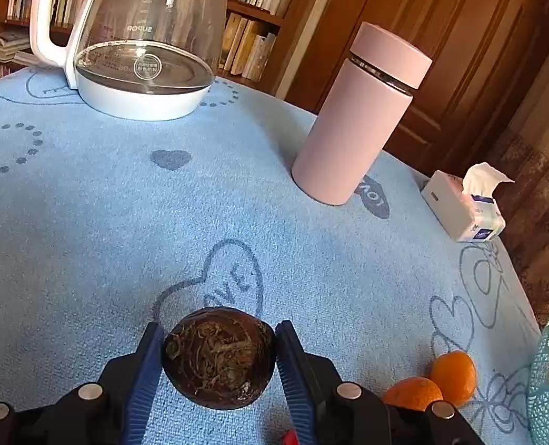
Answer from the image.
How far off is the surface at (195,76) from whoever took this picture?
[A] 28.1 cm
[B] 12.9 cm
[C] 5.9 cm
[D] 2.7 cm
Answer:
A
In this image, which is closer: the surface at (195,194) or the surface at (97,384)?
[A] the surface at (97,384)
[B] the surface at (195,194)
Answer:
A
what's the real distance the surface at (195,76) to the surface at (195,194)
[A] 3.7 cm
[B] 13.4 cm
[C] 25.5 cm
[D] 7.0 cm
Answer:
B
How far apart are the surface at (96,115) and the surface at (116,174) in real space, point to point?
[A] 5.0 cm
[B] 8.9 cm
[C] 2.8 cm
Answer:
B
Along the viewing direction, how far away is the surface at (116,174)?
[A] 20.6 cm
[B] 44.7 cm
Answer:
A
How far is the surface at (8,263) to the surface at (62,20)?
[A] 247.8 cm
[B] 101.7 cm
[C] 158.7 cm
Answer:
C
